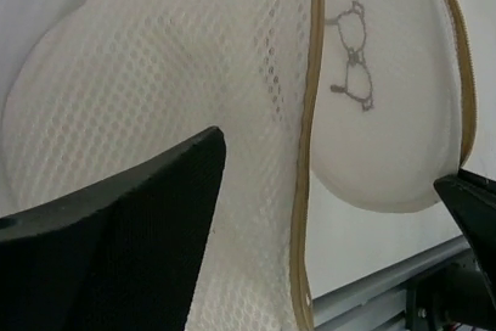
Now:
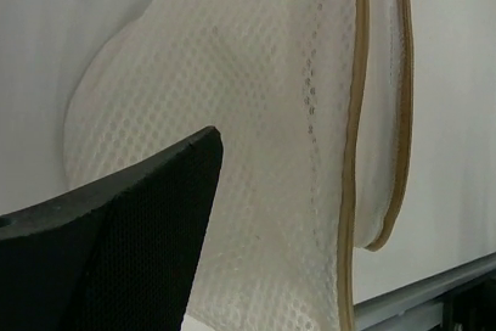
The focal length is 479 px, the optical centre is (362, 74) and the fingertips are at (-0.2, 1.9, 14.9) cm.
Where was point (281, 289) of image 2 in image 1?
[236, 283]
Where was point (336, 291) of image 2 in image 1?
[288, 284]
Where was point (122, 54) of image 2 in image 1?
[61, 46]
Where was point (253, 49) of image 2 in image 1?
[201, 38]
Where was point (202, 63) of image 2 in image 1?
[149, 54]
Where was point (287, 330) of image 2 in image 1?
[244, 324]
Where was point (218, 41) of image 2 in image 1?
[164, 32]
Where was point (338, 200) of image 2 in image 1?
[292, 189]
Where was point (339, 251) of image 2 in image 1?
[292, 242]
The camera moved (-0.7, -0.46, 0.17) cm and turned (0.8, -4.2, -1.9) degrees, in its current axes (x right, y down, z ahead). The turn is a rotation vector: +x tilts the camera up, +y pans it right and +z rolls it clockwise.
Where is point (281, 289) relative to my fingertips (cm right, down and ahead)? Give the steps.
In image 1: (236, 283)
Lens distortion: too large to triangulate
Depth by eye ≈ 20.6 cm
Right of the camera = (x - centre x) · depth / focal length = (281 - 362) · 20.6 / 479 = -3.5 cm
Down from the camera = (y - centre y) · depth / focal length = (289 - 74) · 20.6 / 479 = 9.2 cm
Offset = (right, down, depth) - fingertips = (-3.5, 9.2, 20.6) - (-0.2, 1.9, 14.9) = (-3.3, 7.3, 5.7) cm
Between the fingers? no
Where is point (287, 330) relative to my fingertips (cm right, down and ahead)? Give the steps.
In image 1: (244, 324)
Lens distortion: too large to triangulate
Depth by eye ≈ 20.8 cm
Right of the camera = (x - centre x) · depth / focal length = (287 - 362) · 20.8 / 479 = -3.3 cm
Down from the camera = (y - centre y) · depth / focal length = (330 - 74) · 20.8 / 479 = 11.1 cm
Offset = (right, down, depth) - fingertips = (-3.3, 11.1, 20.8) - (-0.2, 1.9, 14.9) = (-3.1, 9.2, 5.9) cm
Between the fingers? no
